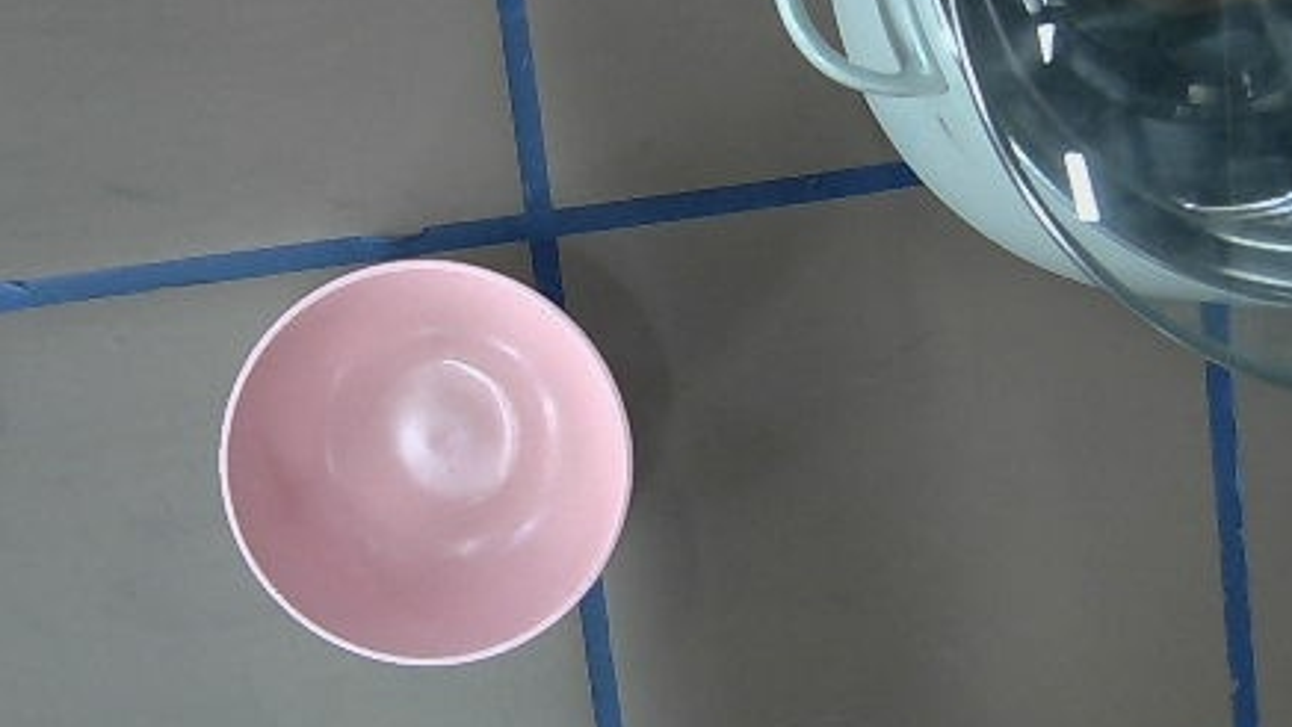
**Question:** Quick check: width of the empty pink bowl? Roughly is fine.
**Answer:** 13cm

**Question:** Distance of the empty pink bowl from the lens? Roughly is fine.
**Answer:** 50cm

